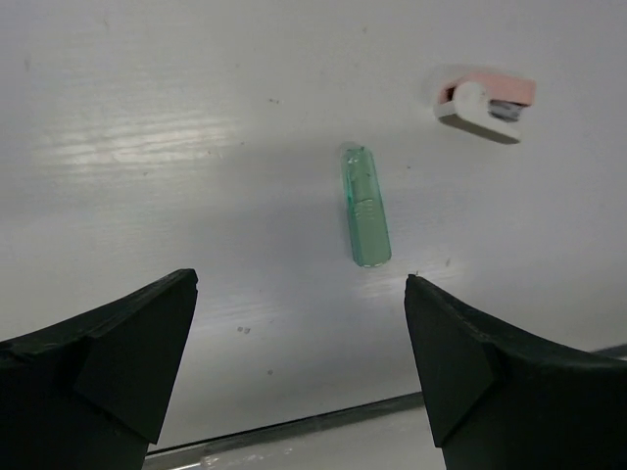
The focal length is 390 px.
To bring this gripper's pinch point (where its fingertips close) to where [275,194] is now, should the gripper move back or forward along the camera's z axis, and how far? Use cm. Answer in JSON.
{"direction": "forward", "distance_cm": 11.4}

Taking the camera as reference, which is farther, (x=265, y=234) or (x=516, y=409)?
(x=265, y=234)

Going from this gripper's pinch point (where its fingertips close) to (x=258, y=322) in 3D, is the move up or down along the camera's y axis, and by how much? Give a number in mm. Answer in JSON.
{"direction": "down", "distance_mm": 44}

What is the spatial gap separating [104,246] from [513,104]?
0.293 m

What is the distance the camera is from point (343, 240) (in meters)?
0.280

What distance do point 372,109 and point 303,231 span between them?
0.320 ft

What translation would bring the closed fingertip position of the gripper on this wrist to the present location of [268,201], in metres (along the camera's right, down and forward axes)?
(-0.024, -0.042, 0.114)

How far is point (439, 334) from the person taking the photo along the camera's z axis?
107 mm

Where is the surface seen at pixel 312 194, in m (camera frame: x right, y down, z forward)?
(-0.001, -0.031, 0.268)

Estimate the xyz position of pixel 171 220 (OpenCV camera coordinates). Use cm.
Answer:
(-9.3, -1.2, 25.2)

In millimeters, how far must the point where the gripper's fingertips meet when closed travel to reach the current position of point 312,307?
140

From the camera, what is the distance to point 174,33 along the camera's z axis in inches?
9.11

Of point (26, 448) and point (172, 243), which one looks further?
point (172, 243)

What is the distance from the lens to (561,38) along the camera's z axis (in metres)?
0.284

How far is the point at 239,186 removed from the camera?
0.844ft

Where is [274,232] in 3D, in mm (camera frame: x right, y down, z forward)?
(-27, -4, 268)

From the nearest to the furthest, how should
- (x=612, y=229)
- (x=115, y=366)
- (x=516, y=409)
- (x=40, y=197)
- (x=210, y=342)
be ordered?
(x=516, y=409), (x=115, y=366), (x=40, y=197), (x=210, y=342), (x=612, y=229)

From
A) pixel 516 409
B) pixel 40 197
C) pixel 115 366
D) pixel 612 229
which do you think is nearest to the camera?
pixel 516 409

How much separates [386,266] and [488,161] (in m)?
0.112

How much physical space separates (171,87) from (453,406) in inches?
9.09

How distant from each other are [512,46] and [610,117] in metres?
0.107

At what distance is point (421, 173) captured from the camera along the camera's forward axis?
0.925ft

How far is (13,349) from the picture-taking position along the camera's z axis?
71mm

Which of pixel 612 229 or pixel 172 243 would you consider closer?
pixel 172 243

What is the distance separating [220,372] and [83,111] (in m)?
0.196

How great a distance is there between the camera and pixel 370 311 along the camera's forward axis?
29.6 cm

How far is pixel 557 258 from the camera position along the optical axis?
1.058ft
